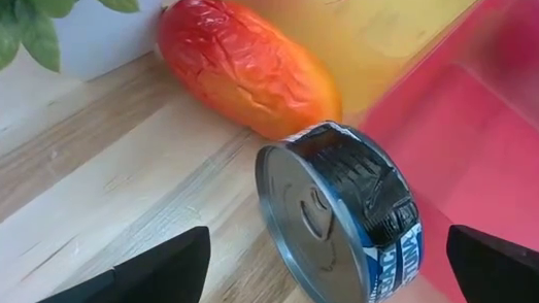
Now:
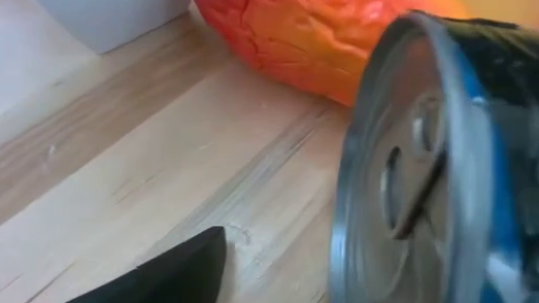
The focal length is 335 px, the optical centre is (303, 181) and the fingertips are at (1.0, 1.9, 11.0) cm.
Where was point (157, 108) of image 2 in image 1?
[131, 126]
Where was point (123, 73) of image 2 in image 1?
[104, 98]
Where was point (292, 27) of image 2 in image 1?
[227, 90]
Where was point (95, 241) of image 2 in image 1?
[92, 219]
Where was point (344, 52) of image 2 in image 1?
[259, 108]
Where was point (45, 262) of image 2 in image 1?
[57, 233]
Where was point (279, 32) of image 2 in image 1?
[220, 91]
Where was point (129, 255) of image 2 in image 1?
[117, 228]
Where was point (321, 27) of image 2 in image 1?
[244, 92]
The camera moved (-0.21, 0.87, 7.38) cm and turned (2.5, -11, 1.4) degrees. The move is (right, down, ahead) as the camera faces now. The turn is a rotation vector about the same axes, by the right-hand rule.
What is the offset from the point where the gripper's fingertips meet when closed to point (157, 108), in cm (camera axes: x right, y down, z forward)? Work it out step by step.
Match in image 1: (131, 126)
Lens distortion: small
With the camera's turn undone = (131, 126) rotated by (-2.5, 11, -1.4) degrees = (206, 148)
Disparity in x = 206 - 157 = 49 px
Pixels from centre = 206 - 303 = -97 px
Depth = (focal length × move right - pixels from centre × move ahead) / disparity = (335 × (-0.21) - (-97) × 7.38) / 49 = (-70.35 - (-715.86)) / 49 = 645.51 / 49 = 13.2 cm
Right of the camera = (x - centre x) × depth / focal length = (157 - 303) × 13.2 / 335 = -5.8 cm
Down from the camera = (y - centre y) × depth / focal length = (108 - 181) × 13.2 / 335 = -2.9 cm
From the fingertips = (right, down, depth) - fingertips = (-5.8, -2.9, 13.2) - (1.0, 1.9, 11.0) = (-6.8, -4.8, 2.2) cm
Would closing now pinch that exact spot? no
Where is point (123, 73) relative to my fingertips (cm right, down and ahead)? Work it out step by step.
Match in image 1: (104, 98)
Lens distortion: small
With the camera's turn undone = (104, 98) rotated by (-2.5, 11, -1.4) degrees = (183, 124)
Disparity in x = 183 - 123 = 60 px
Pixels from centre = 183 - 303 = -120 px
Depth = (focal length × move right - pixels from centre × move ahead) / disparity = (335 × (-0.21) - (-120) × 7.38) / 60 = (-70.35 - (-885.6)) / 60 = 815.25 / 60 = 13.6 cm
Right of the camera = (x - centre x) × depth / focal length = (123 - 303) × 13.6 / 335 = -7.3 cm
Down from the camera = (y - centre y) × depth / focal length = (73 - 181) × 13.6 / 335 = -4.4 cm
From the fingertips = (right, down, depth) - fingertips = (-7.3, -4.4, 13.6) - (1.0, 1.9, 11.0) = (-8.3, -6.3, 2.6) cm
Would closing now pinch that exact spot? no
